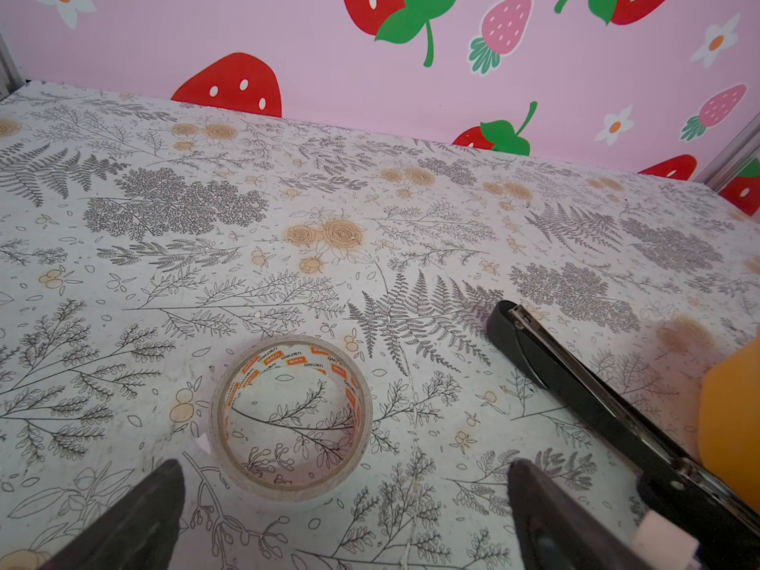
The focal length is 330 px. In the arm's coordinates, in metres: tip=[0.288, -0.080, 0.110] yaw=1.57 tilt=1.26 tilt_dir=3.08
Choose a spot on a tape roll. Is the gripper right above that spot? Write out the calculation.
Tape roll: at (291, 417)
Spot straight below the gripper: (310, 551)
Offset right in the picture ≈ -0.017 m
Offset up in the picture ≈ 0.062 m
Picture right, in the arm's axes = (cos(yaw), sin(yaw)) = (cos(1.57), sin(1.57)) = (0.001, 1.000)
Picture up, in the arm's axes = (-sin(yaw), cos(yaw)) = (-1.000, 0.001)
Move = offset right · picture right + offset up · picture up = -0.017 · (0.001, 1.000) + 0.062 · (-1.000, 0.001) = (-0.062, -0.017) m
New position = tip + move = (0.288, -0.080) + (-0.062, -0.017) = (0.226, -0.097) m
Distance to move = √((-0.062)² + (-0.017)²) = 0.064 m
Lined up (within 0.02 m)? 0.064 ≥ 0.02, so no
